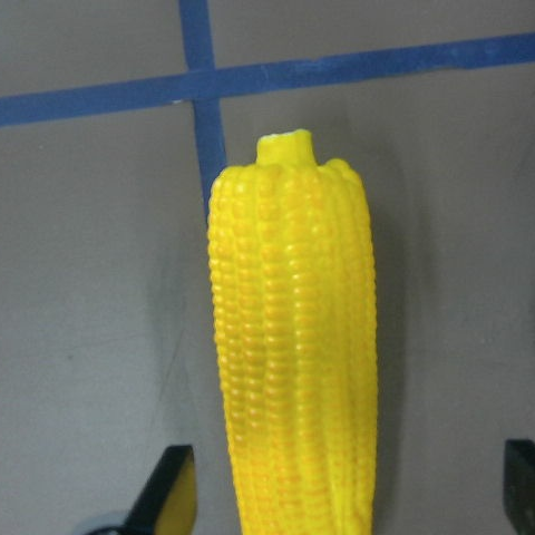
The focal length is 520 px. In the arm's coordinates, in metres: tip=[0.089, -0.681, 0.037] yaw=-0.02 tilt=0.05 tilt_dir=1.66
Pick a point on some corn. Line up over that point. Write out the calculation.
Corn: pixel (291, 264)
Going straight down, the gripper lands at: (346, 455)
Offset right in the image ≈ -0.015 m
Offset up in the image ≈ 0.061 m
Image right, in the arm's axes = (cos(yaw), sin(yaw)) = (cos(-0.02), sin(-0.02)) = (1.000, -0.020)
Image up, in the arm's axes = (-sin(yaw), cos(yaw)) = (0.020, 1.000)
Move = offset right × image right + offset up × image up = -0.015 × (1.000, -0.020) + 0.061 × (0.020, 1.000) = (-0.014, 0.061) m
Goal = tip + move = (0.089, -0.681) + (-0.014, 0.061) = (0.075, -0.620) m
Length of the move = √((-0.014)² + 0.061²) = 0.063 m
Already lined up (within 0.02 m)? 0.063 ≥ 0.02, so no
